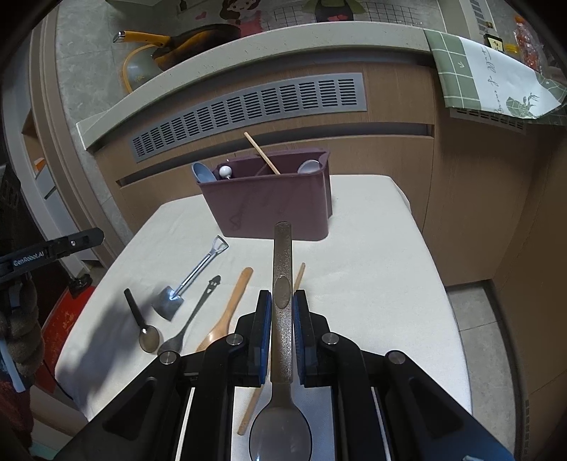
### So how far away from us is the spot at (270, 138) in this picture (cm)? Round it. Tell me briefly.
From the lens, the spot at (270, 138) is about 43 cm away.

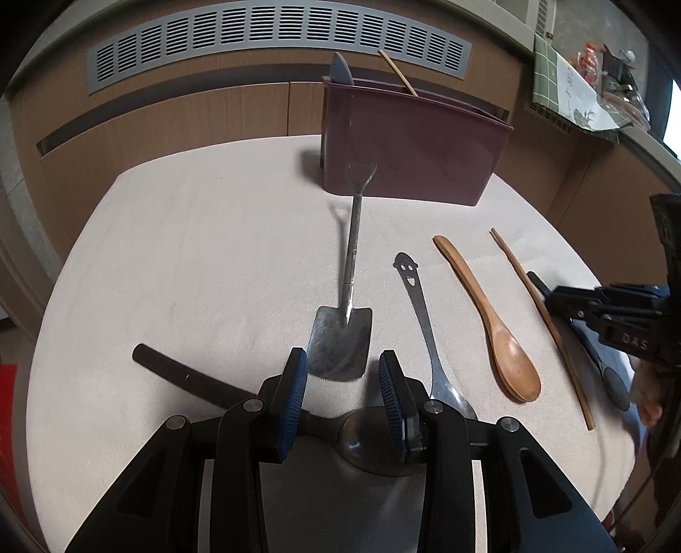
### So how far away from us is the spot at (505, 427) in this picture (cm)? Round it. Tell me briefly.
From the lens, the spot at (505, 427) is about 6 cm away.

